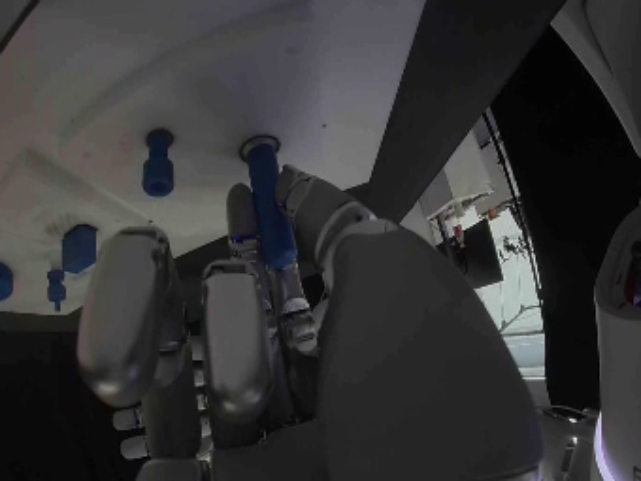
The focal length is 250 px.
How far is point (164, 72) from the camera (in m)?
0.065
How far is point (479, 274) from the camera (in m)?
1.654
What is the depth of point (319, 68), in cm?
9.6
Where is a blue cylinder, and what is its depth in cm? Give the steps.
Location: (157, 180)
Endpoints: (157, 131), (157, 197)
Apparent size = 197 - 131 = 66 px
Real size ≈ 2.2 cm
Depth = focal length · real size / apparent size = 250 · 2.2 / 66 = 8.3 cm
